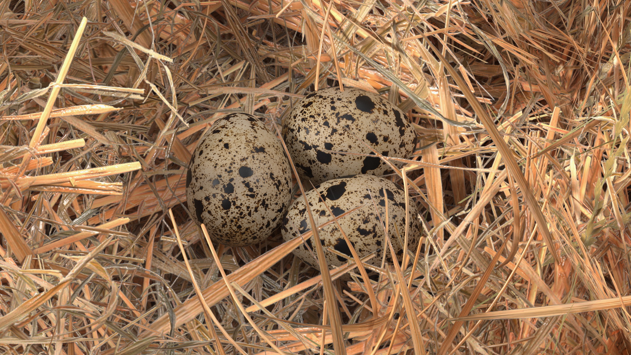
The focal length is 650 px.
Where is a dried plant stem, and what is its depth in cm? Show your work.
Location: (57, 81)
Opposite edges: (24, 158), (85, 18)
Apparent size = √((85 - 24)² + (158 - 18)²) = 153 px
Real size ≈ 3.3 cm
Depth = focal length × real size / apparent size = 650 × 3.3 / 153 = 14.0 cm
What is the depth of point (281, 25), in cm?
22.9
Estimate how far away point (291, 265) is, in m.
0.198
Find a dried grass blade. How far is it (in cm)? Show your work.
Location: (506, 156)
Opposite edges: (428, 40), (560, 260)
Apparent size = √((560 - 428)² + (260 - 40)²) = 257 px
Real size ≈ 5.9 cm
Depth = focal length × real size / apparent size = 650 × 5.9 / 257 = 14.9 cm
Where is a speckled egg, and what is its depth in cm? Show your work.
Location: (355, 221)
Opposite edges: (283, 224), (416, 216)
Apparent size = √((416 - 283)² + (224 - 216)²) = 133 px
Real size ≈ 3.7 cm
Depth = focal length × real size / apparent size = 650 × 3.7 / 133 = 18.1 cm
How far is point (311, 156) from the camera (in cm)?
19.0
